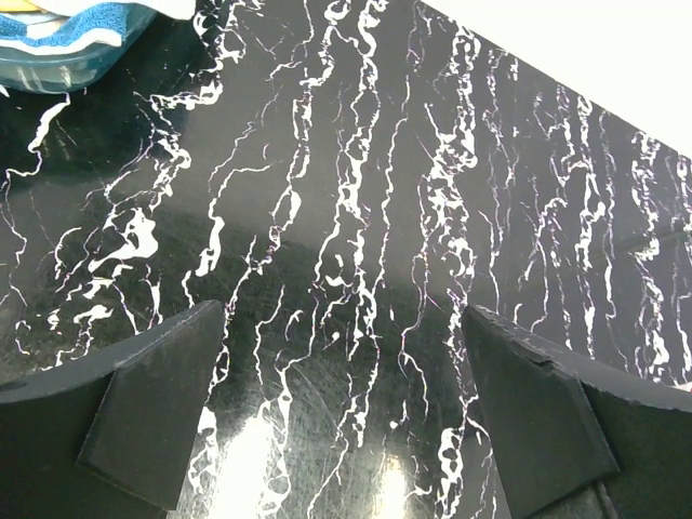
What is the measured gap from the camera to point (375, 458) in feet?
1.13

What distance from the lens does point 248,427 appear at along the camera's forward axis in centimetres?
31.3

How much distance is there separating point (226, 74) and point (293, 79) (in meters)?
0.07

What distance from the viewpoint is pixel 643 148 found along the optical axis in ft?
2.12

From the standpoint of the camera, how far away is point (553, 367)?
0.09m

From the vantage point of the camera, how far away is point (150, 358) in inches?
3.80

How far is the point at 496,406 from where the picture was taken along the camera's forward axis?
120 millimetres

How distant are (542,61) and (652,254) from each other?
0.31 m

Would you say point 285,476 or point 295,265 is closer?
point 285,476

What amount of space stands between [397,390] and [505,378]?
0.886ft

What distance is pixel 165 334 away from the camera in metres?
0.11

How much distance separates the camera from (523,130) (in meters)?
0.54

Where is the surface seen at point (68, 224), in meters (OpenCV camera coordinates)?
(-0.202, -0.028, 0.302)

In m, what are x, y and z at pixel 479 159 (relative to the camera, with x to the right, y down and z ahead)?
(0.154, -0.122, 0.493)

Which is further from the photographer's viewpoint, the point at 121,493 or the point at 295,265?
the point at 295,265

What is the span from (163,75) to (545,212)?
441mm

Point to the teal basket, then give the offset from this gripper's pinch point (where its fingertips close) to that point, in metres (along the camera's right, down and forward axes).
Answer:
(49, 65), offset (-0.185, -0.143, 0.111)

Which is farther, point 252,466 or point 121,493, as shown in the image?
point 252,466
